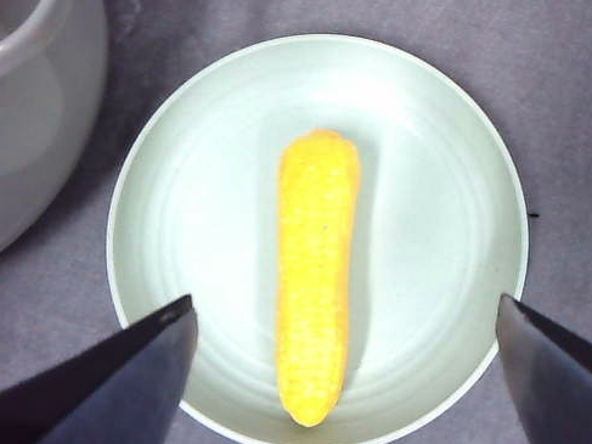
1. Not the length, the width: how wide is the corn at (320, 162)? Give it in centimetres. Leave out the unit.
3
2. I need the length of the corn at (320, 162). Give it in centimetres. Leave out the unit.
14
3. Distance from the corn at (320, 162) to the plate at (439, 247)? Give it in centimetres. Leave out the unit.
8
